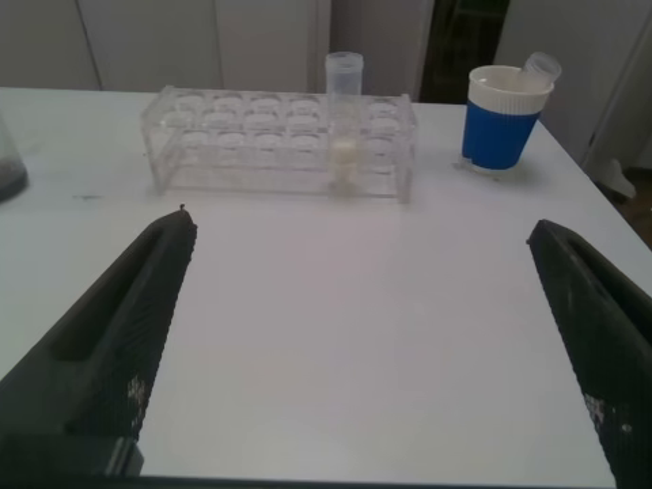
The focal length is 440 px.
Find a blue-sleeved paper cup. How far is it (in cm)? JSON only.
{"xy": [505, 106], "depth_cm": 40.5}
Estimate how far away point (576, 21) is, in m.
1.334
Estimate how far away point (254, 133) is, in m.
0.386
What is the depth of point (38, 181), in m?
0.425
